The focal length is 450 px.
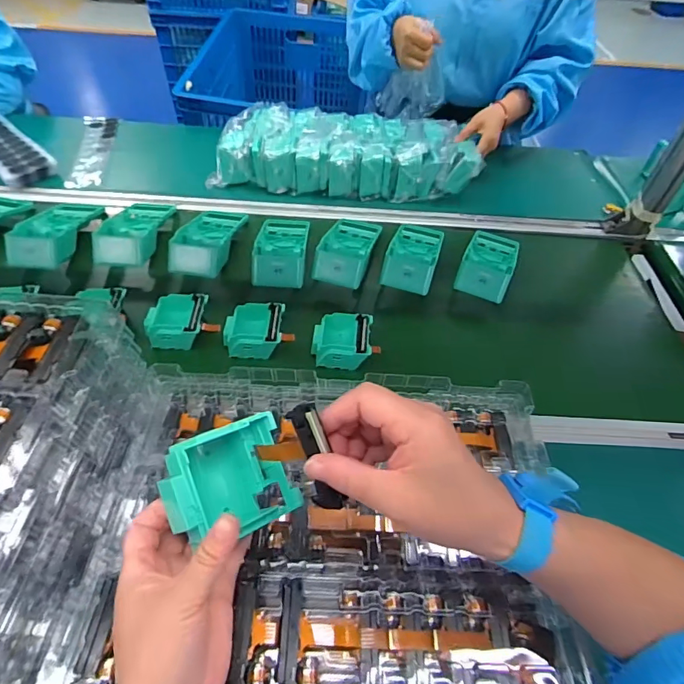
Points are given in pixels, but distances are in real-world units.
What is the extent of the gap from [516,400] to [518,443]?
0.042 m

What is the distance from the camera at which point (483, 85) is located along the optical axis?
3.330 feet

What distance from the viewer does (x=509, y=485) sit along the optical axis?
11.13 inches

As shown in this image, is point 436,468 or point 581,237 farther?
point 581,237

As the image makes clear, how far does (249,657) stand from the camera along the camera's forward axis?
1.006ft

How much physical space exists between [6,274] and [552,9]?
3.795ft

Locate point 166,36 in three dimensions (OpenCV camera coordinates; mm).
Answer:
(-635, -1105, 1614)

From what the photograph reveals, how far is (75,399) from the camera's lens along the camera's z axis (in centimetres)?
35.0

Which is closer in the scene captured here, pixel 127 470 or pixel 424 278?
pixel 127 470

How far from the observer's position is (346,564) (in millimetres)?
361

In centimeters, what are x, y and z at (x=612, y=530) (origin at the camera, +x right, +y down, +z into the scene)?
(18.0, 12.6, 29.7)

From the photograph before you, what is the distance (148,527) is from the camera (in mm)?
302

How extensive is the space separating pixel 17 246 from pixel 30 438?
0.503 meters

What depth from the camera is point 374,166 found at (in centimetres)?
85.5

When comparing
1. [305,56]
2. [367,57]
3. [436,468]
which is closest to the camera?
[436,468]

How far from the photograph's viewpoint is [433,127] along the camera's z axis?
0.971 m

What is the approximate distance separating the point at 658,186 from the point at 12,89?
1.438 m

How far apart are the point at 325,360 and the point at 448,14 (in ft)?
2.596

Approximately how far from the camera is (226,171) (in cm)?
88.4

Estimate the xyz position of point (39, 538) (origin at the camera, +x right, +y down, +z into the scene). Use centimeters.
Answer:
(-21.3, 13.8, 31.4)

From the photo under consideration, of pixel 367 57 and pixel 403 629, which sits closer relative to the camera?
pixel 403 629

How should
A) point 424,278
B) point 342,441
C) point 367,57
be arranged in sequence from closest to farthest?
1. point 342,441
2. point 424,278
3. point 367,57

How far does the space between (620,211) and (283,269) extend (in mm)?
732
